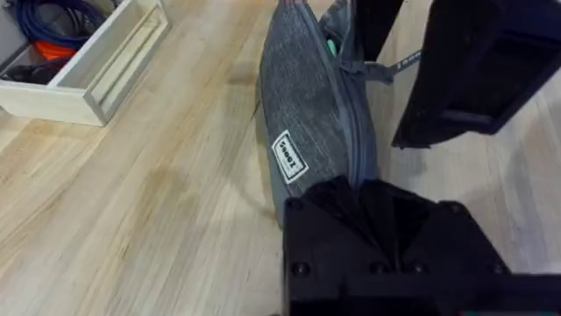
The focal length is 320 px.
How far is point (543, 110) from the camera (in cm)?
31.1
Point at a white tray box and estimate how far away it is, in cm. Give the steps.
Position in the image: (97, 61)
Opposite edges: (29, 117), (167, 27)
Size in pixels = √((167 − 29)² + (117 − 27)²) = 165 px
Actual size ≈ 19.0 cm
Distance = focal length × actual size ÷ size in pixels = 320 × 19.0 ÷ 165 = 36.8 cm
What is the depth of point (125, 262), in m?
0.241
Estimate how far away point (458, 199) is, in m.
0.258
